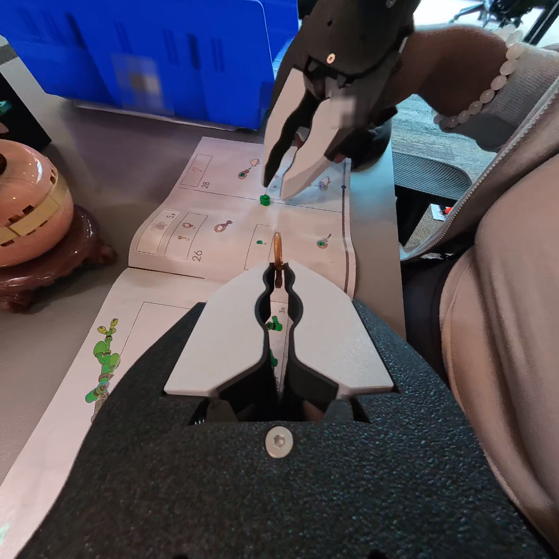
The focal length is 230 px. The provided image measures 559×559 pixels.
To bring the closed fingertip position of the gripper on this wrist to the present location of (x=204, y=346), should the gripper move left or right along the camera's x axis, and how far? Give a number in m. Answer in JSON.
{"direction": "left", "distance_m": 0.025}

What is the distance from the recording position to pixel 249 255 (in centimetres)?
19.7

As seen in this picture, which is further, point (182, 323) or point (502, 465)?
point (502, 465)

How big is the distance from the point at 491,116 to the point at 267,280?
27.1 cm

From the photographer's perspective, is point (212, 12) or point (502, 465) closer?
point (502, 465)

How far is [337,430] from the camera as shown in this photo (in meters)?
0.051

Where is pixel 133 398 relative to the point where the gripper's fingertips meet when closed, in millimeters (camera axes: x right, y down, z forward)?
(-39, 40, -82)

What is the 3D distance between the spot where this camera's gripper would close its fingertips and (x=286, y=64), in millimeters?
175

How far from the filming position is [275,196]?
0.236 m

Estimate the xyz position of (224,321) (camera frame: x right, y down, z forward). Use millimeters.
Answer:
(-20, 15, 86)

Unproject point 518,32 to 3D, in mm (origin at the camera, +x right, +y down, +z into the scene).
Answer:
(190, -196, 186)

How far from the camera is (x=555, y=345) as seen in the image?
5.28 inches

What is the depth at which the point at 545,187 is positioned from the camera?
0.165m

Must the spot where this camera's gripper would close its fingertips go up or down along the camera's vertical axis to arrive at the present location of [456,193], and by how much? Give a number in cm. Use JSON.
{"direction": "up", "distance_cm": 12.4}

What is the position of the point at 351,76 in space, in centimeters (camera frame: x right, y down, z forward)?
(5.1, -14.4, 16.6)

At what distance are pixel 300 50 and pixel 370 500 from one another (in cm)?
26.2

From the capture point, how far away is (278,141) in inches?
8.09

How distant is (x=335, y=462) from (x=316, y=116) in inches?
8.51

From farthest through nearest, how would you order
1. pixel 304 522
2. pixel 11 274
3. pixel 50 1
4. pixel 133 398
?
pixel 50 1
pixel 11 274
pixel 133 398
pixel 304 522

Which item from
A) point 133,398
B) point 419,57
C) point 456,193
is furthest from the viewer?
point 456,193

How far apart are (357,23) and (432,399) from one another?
8.90 inches

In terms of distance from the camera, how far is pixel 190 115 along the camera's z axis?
277mm

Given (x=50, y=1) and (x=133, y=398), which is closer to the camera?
(x=133, y=398)

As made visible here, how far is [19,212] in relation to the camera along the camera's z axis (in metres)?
0.122

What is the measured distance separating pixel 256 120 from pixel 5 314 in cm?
28.4

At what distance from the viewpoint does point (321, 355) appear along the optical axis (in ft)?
0.239

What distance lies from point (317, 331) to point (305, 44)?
221mm
